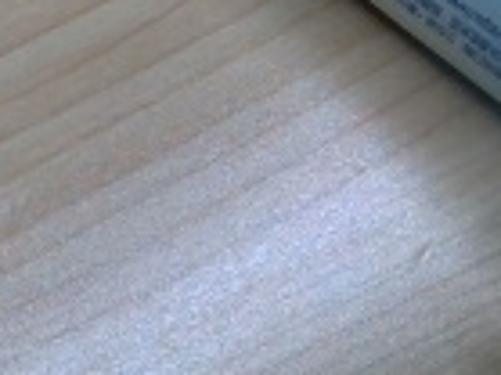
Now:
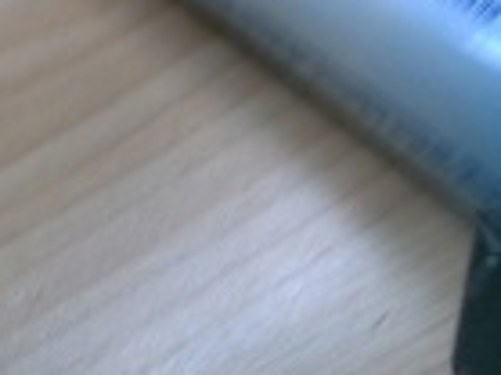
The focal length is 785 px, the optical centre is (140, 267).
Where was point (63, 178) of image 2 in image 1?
[59, 75]
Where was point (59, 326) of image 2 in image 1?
[48, 241]
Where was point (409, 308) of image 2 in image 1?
[457, 237]
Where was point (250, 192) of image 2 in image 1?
[276, 100]
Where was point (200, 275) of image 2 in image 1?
[214, 190]
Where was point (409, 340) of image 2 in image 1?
[456, 273]
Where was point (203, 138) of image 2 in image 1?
[223, 37]
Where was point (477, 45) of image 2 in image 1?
out of view
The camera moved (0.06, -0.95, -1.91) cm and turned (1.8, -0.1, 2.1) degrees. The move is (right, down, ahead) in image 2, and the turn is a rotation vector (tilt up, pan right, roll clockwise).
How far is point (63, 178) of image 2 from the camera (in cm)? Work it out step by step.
Same point in image 1: (59, 75)
Lens distortion: small
Without the rotation = (59, 75) rotated by (-1.8, 0.1, -2.1) degrees = (54, 104)
Disparity in y = 104 − 178 = -74 px
Pixels from centre = 104 − 267 = -163 px
Depth = (focal length × move down − pixels from centre × move ahead) / disparity = (785 × (-0.95) − (-163) × (-1.91)) / (-74) = (-745.75 − 311.33) / (-74) = -1057.08 / (-74) = 14.3 cm
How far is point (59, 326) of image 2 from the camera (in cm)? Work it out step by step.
Same point in image 1: (48, 241)
Lens distortion: small
Without the rotation = (48, 241) rotated by (-1.8, 0.1, -2.1) degrees = (49, 269)
Disparity in y = 269 − 326 = -57 px
Pixels from centre = 269 − 267 = 2 px
Depth = (focal length × move down − pixels from centre × move ahead) / disparity = (785 × (-0.95) − 2 × (-1.91)) / (-57) = (-745.75 − (-3.82)) / (-57) = -741.93 / (-57) = 13.0 cm
